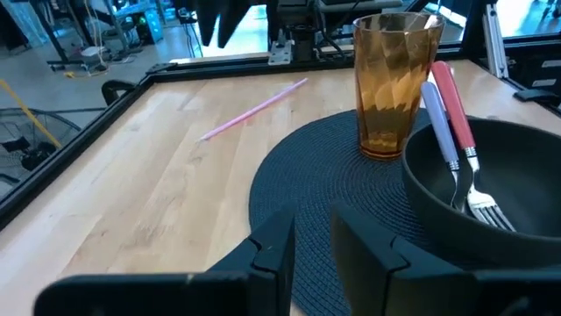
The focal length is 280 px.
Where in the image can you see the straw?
(254, 111)

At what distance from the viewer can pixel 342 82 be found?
580 mm

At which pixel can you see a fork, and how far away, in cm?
[474, 193], 26.5 cm

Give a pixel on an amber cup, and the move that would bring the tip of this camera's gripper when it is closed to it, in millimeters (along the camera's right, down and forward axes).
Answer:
[392,83], offset (108, -102, 195)

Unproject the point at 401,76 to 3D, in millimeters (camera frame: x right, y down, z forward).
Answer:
(125, -88, 297)

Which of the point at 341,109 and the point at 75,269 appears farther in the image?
the point at 341,109

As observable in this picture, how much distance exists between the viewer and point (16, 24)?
435.3 centimetres

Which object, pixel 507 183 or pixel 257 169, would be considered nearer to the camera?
pixel 507 183

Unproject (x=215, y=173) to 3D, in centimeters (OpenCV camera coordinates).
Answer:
(-9.1, 1.7, 38.0)

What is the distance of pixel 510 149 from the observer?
27.3 centimetres

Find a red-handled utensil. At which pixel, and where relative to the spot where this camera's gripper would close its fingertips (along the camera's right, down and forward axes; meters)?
(451, 96), offset (0.158, -0.083, 0.171)

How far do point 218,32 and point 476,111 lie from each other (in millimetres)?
414

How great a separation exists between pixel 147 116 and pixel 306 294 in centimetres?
45.3

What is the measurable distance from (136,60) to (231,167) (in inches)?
165.99

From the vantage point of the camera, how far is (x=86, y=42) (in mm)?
3884

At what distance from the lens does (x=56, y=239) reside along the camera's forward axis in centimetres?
31.2

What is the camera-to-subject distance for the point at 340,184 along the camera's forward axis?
338 millimetres

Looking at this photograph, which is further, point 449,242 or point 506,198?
point 506,198

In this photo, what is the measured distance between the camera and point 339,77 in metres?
0.598

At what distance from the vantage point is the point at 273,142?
16.76 inches

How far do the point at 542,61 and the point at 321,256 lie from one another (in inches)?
27.73

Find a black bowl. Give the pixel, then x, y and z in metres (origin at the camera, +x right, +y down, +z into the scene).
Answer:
(491, 175), at (0.211, 0.015, 0.284)
